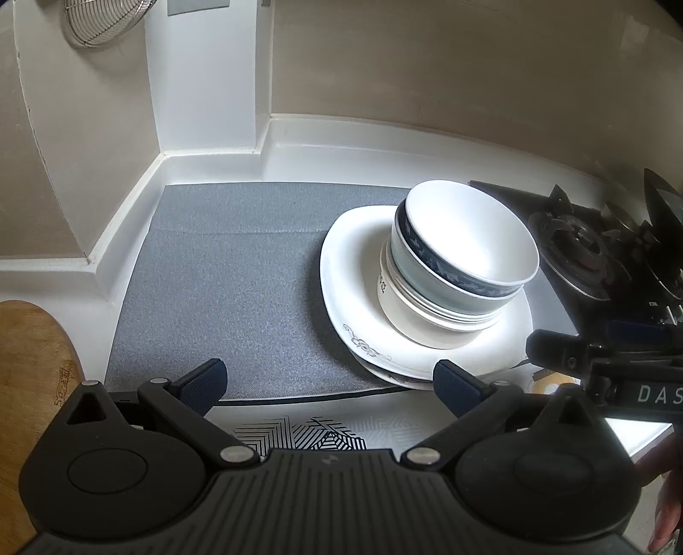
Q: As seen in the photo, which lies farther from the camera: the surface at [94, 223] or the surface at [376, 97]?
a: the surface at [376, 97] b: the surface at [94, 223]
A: a
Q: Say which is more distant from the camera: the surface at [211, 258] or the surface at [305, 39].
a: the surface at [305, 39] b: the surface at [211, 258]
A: a
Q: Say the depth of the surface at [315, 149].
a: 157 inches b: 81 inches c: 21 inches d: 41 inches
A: c
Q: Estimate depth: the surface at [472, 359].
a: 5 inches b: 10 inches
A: b
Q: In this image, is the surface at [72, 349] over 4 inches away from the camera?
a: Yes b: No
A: a
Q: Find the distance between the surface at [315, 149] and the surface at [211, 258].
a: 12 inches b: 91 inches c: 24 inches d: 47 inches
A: a
